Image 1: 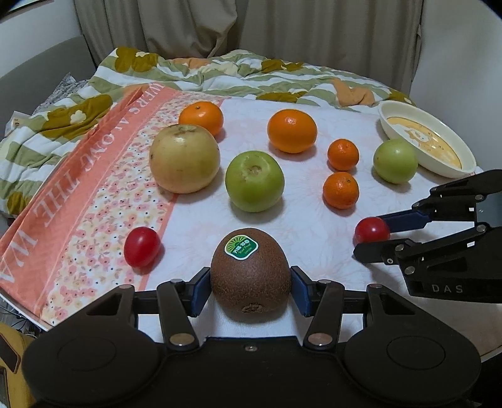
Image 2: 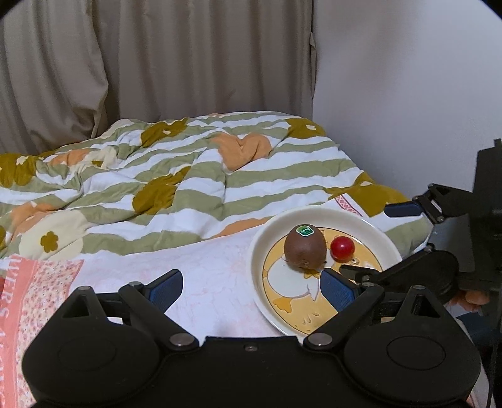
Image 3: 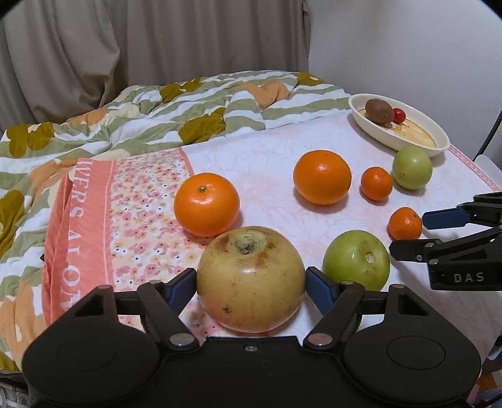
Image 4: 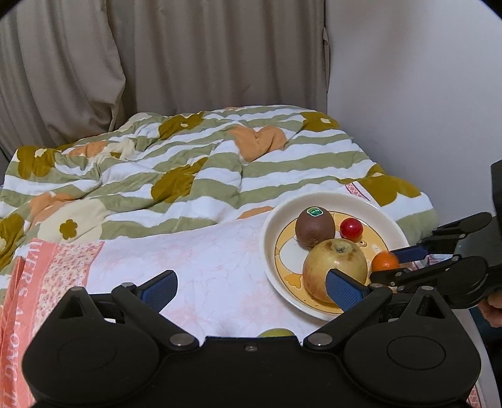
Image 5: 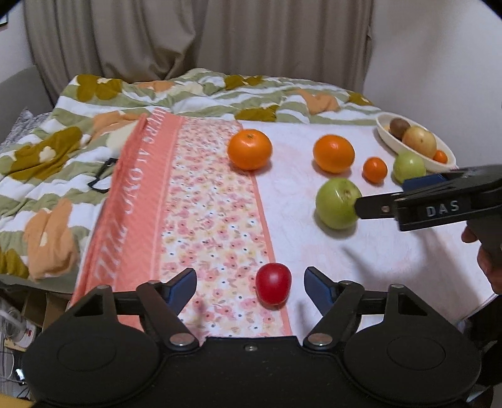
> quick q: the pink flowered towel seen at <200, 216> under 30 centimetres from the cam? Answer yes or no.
Yes.
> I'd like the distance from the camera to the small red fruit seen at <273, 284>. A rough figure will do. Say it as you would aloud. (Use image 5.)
Eighteen centimetres.
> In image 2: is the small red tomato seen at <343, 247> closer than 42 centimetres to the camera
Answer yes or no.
Yes.
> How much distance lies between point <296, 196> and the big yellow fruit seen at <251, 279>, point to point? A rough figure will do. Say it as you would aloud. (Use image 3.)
Fourteen centimetres.
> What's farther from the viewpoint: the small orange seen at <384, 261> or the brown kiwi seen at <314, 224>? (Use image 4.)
The brown kiwi.
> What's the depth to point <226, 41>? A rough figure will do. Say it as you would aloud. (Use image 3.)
One hundred seven centimetres.
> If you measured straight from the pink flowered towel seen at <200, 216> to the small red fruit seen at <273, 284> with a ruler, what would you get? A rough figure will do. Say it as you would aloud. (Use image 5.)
Eleven centimetres.
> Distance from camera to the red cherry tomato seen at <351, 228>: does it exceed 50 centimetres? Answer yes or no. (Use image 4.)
No.
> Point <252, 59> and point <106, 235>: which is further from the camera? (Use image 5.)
Point <252, 59>.
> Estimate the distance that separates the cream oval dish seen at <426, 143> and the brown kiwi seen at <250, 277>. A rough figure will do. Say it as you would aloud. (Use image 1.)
Thirty-nine centimetres.
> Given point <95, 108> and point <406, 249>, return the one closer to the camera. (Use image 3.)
Point <406, 249>.
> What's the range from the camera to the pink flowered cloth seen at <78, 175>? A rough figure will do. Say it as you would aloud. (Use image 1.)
Twenty-four centimetres.
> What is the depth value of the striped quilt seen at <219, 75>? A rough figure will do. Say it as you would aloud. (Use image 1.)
Eighty-two centimetres.
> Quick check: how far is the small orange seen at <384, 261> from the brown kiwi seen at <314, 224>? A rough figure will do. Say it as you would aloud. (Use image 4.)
Ten centimetres.
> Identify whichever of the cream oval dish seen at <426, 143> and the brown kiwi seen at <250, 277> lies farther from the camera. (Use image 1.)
The cream oval dish.
